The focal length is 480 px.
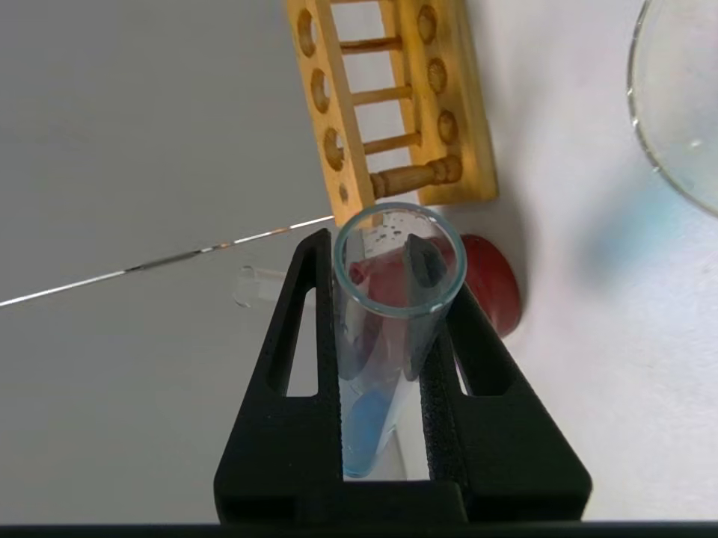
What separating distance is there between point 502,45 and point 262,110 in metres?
0.25

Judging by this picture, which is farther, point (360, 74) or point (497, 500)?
point (360, 74)

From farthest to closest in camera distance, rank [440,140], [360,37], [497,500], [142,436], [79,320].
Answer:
[142,436]
[79,320]
[360,37]
[440,140]
[497,500]

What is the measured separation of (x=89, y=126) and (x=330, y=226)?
22.6cm

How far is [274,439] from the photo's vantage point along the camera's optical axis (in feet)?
0.24

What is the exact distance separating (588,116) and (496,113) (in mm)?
57

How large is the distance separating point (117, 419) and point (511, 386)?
1.383 ft

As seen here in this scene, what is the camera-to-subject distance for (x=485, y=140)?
270 mm

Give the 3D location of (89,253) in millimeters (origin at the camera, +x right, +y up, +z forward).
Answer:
(-226, 13, 390)

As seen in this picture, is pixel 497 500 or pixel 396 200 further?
pixel 396 200

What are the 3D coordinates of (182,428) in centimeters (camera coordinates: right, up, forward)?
(-16.2, -14.7, 43.4)

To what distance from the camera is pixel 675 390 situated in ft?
0.71

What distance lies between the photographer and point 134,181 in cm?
39.7

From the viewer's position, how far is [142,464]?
424mm

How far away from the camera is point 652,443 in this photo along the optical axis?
23.5cm

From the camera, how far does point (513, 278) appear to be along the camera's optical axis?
28.4 centimetres

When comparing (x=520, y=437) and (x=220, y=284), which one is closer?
(x=520, y=437)

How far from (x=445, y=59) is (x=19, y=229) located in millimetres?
345

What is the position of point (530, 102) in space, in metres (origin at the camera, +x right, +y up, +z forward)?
(0.084, 0.082, 0.241)

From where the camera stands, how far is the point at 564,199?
239mm

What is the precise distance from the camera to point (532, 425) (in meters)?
0.08

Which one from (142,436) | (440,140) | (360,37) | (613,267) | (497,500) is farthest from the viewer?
(142,436)
